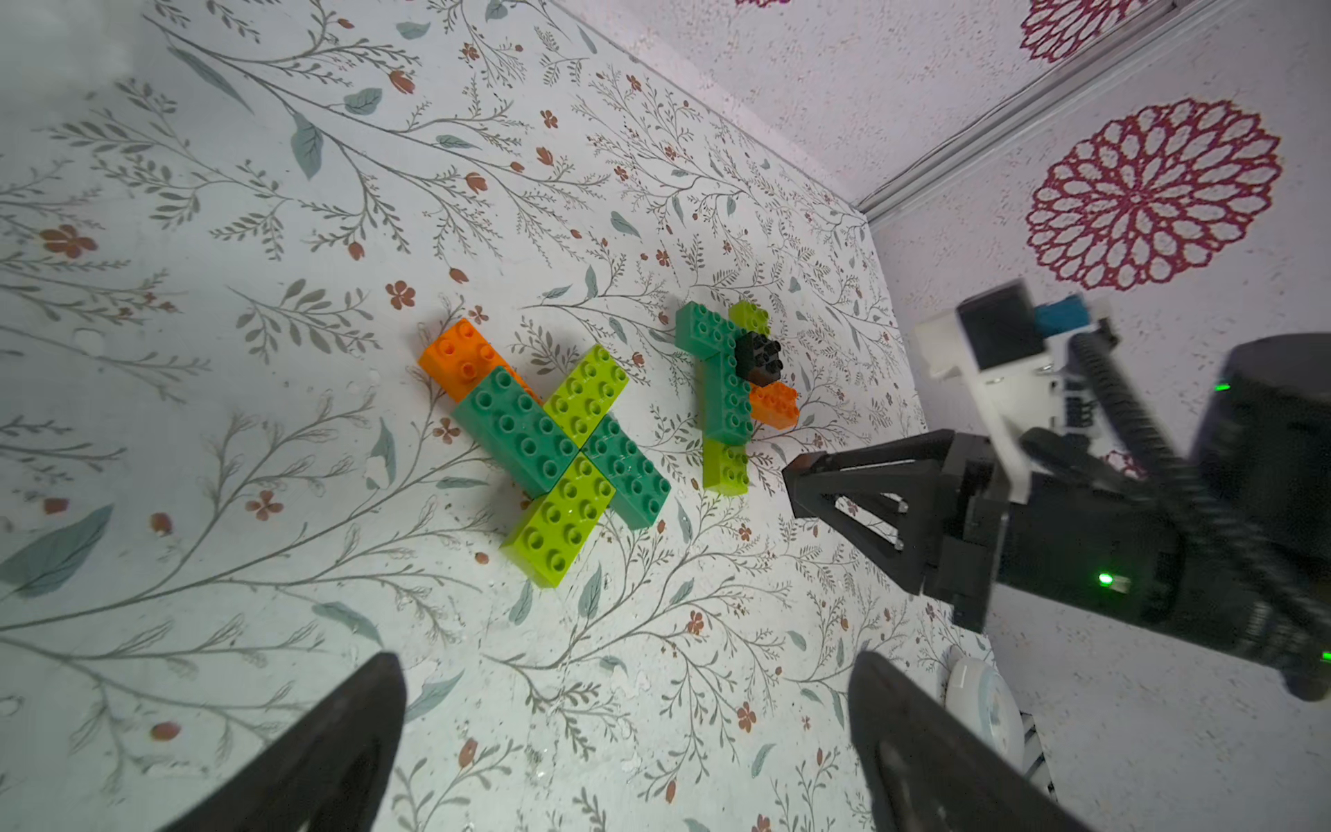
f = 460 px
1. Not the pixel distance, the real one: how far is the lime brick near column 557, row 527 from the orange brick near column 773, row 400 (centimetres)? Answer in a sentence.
Measured point to point, the lime brick near column 557, row 527 and the orange brick near column 773, row 400 are 23.2 centimetres apart.
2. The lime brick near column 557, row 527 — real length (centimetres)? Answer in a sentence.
The physical length of the lime brick near column 557, row 527 comes to roughly 6.5 centimetres.
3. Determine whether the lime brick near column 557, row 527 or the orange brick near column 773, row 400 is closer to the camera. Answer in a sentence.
Weighing the lime brick near column 557, row 527 against the orange brick near column 773, row 400 for camera distance, the nearer is the lime brick.
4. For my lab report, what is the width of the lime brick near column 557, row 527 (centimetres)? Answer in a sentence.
To grasp the lime brick near column 557, row 527, the gripper must open about 3.4 centimetres.
